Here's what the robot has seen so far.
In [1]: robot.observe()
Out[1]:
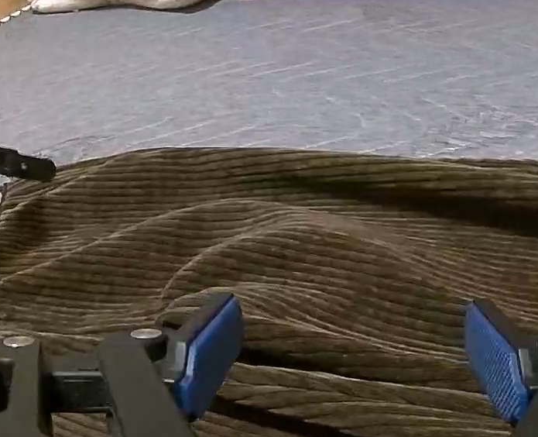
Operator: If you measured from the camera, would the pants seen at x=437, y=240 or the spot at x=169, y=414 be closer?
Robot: The spot at x=169, y=414
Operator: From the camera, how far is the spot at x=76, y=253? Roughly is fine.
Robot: 39 centimetres
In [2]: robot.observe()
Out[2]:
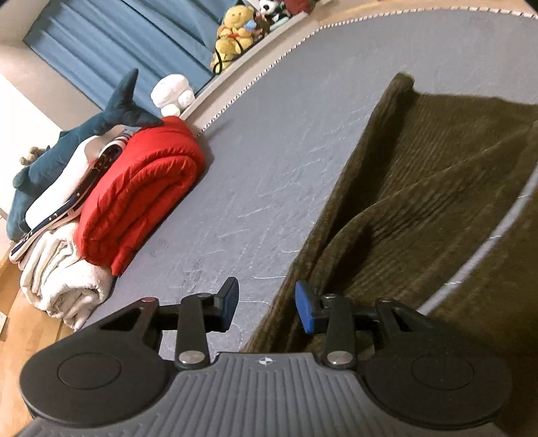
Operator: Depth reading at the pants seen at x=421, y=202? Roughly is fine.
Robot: 18 centimetres
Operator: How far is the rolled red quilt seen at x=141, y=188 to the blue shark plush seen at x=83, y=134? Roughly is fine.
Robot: 41 centimetres
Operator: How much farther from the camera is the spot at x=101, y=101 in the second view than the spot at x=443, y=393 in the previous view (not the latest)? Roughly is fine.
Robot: 118 centimetres
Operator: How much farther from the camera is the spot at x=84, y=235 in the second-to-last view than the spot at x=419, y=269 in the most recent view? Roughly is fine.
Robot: 27 centimetres
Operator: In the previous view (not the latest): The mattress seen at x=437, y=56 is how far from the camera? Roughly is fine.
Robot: 59 centimetres
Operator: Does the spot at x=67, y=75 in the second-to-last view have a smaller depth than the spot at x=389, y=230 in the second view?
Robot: No
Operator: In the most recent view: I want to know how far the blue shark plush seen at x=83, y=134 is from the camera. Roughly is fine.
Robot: 74 centimetres
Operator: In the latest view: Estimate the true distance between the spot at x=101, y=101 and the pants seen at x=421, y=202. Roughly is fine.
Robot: 209 centimetres
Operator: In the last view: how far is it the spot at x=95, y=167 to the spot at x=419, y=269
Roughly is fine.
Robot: 95 centimetres
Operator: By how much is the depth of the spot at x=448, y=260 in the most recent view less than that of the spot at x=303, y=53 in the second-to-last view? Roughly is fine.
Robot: 52 centimetres
